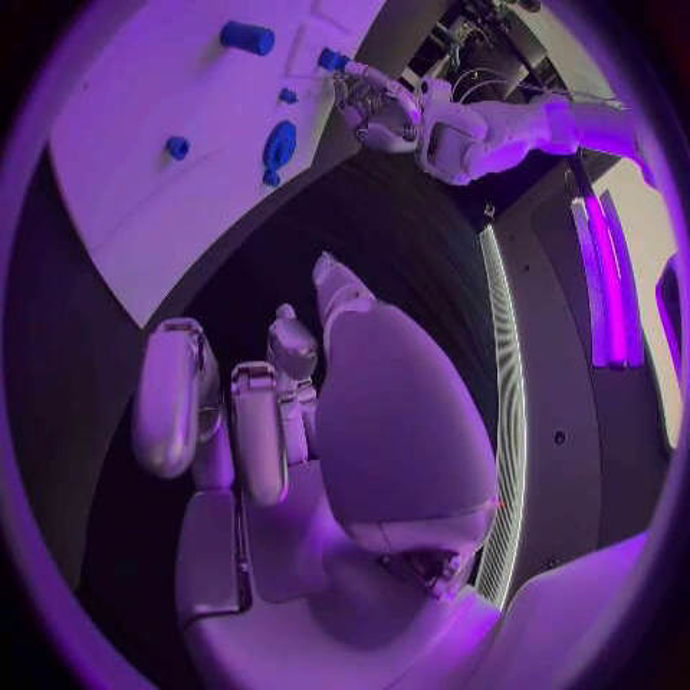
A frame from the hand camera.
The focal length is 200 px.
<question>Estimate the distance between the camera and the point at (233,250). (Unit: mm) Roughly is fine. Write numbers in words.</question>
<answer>three hundred three millimetres</answer>
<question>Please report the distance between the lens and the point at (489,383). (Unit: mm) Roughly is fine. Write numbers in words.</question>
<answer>one thousand one hundred eighty-six millimetres</answer>
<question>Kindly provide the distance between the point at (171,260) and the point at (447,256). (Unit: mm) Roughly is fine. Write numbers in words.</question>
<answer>one thousand six hundred sixty-three millimetres</answer>
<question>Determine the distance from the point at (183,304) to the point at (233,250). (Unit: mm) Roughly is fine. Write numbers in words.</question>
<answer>one hundred twenty-two millimetres</answer>
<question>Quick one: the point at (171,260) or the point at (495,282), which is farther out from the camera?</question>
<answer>the point at (495,282)</answer>
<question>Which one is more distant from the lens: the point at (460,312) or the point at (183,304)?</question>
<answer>the point at (460,312)</answer>
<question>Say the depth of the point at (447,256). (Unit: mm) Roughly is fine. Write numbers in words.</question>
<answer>one thousand three hundred fifty-one millimetres</answer>
